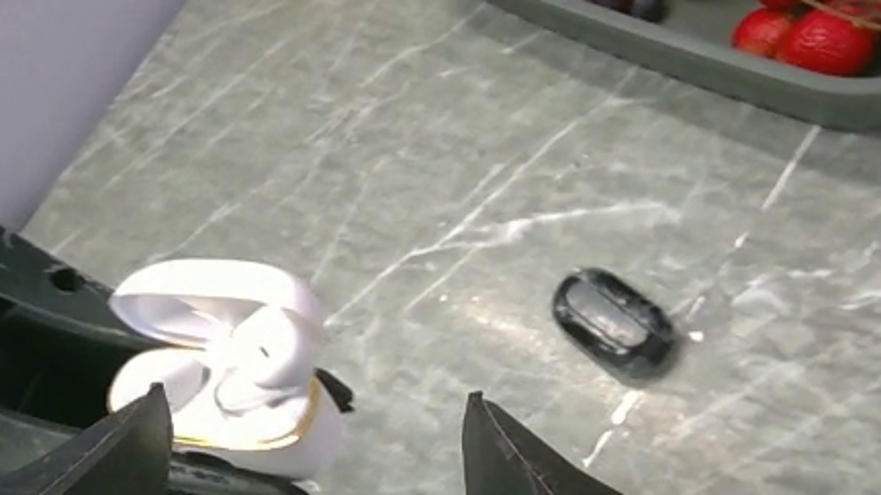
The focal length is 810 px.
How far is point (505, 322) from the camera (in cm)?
46.0
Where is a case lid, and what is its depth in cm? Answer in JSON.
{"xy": [184, 301], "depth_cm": 18.0}
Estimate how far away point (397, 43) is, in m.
0.572
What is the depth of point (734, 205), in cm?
42.4
